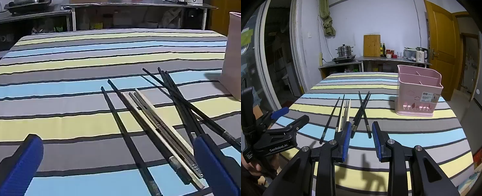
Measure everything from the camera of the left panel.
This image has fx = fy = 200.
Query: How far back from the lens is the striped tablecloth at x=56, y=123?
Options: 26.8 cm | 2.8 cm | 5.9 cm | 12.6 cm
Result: 26.8 cm
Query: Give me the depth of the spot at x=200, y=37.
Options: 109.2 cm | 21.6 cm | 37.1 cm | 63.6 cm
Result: 63.6 cm
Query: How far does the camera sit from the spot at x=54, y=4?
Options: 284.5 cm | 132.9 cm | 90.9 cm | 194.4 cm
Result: 132.9 cm
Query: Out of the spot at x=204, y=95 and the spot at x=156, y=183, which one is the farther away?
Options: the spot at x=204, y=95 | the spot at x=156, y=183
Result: the spot at x=204, y=95
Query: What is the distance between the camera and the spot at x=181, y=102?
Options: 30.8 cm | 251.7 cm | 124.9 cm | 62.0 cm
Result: 30.8 cm
